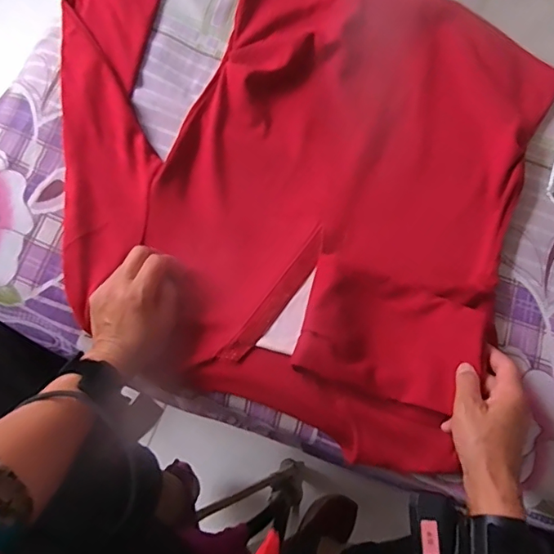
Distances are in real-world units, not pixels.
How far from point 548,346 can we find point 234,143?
1.351 feet

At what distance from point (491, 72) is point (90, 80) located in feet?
1.563

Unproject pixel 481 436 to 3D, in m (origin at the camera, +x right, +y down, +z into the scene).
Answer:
(0.169, 0.130, 0.398)

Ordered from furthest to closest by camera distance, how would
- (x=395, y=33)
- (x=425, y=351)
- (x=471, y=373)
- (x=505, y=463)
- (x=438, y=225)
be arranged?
(x=395, y=33) > (x=438, y=225) > (x=425, y=351) > (x=471, y=373) > (x=505, y=463)

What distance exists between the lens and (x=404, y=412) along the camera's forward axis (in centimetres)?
48.1

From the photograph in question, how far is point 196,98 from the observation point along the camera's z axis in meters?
0.587

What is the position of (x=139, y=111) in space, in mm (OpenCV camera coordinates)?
(-158, -194, 585)

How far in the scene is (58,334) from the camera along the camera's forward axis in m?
0.552

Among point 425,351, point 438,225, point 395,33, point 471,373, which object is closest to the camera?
point 471,373

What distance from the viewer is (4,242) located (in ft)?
1.776

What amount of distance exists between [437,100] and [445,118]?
25mm

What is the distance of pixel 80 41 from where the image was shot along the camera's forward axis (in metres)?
0.609

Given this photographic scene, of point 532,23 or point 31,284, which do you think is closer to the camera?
point 31,284

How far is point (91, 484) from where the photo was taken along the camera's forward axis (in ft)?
1.506

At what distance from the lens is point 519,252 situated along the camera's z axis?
537 millimetres

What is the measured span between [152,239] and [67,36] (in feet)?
0.945

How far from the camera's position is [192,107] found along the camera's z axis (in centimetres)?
57.5

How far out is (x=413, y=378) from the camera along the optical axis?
0.496 m

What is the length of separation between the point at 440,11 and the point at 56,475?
0.663m

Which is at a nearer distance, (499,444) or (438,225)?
(499,444)

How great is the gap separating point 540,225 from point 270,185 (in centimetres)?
31.2

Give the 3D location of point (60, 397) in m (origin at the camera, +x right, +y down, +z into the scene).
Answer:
(-0.181, 0.101, 0.436)

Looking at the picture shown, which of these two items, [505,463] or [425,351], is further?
[425,351]
